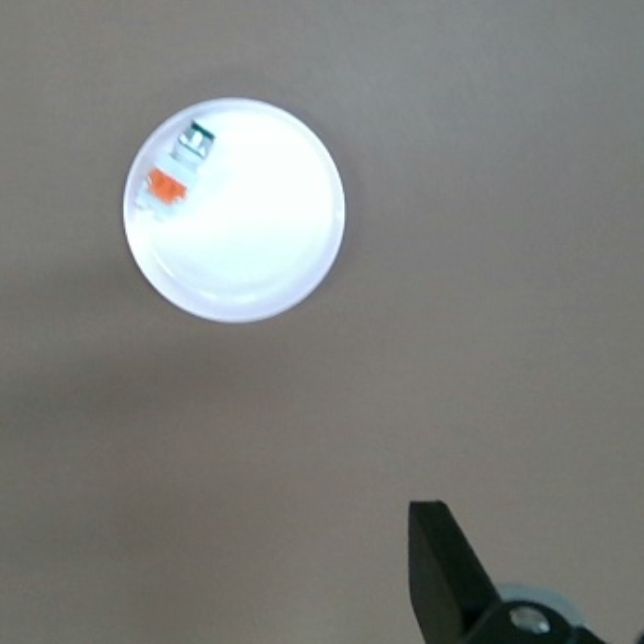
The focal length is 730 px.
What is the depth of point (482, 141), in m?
0.60
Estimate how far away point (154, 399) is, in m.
0.64
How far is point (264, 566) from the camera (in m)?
0.66
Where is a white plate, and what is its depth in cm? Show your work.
Position in the image: (249, 242)
Endpoints: (234, 98), (234, 321)
Apparent size = 321 - 98 = 223 px
Real size ~ 18.6 cm
Depth = focal length * real size / apparent size = 730 * 18.6 / 223 = 60.9 cm
